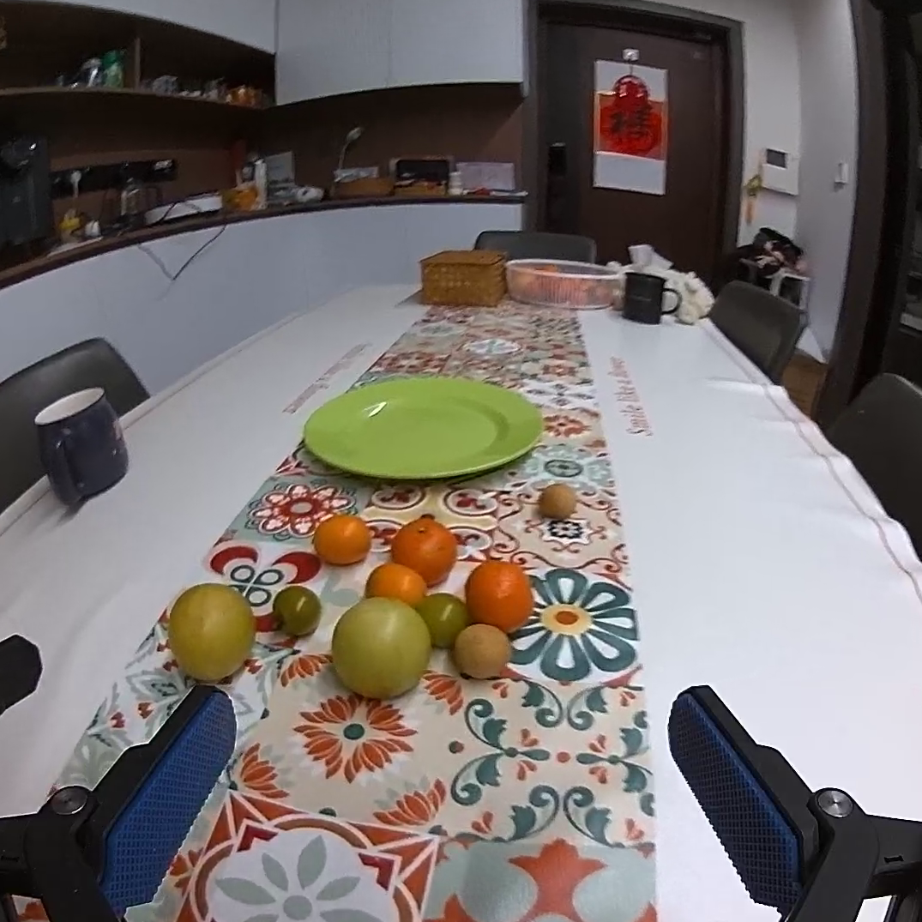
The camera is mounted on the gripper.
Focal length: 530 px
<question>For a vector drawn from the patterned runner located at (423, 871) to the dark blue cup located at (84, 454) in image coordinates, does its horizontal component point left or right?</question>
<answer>left</answer>
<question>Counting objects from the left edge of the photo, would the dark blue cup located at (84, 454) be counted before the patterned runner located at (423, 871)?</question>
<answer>yes</answer>
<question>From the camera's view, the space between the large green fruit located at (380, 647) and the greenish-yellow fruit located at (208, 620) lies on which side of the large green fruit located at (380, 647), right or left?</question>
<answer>left</answer>
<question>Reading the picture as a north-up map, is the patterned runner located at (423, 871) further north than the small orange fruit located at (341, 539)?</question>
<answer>no</answer>
